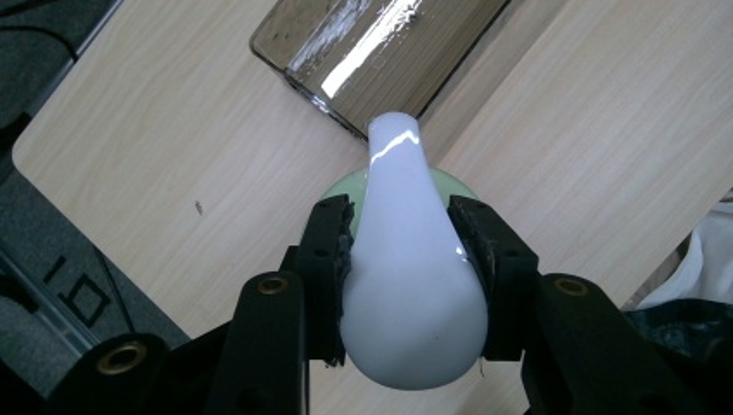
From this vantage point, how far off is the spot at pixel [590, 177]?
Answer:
356 mm.
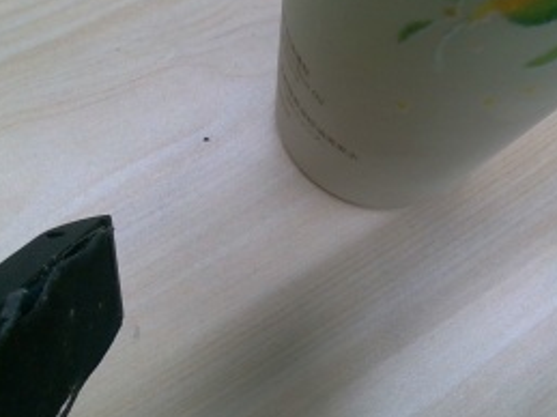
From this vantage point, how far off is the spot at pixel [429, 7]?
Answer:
73 mm.
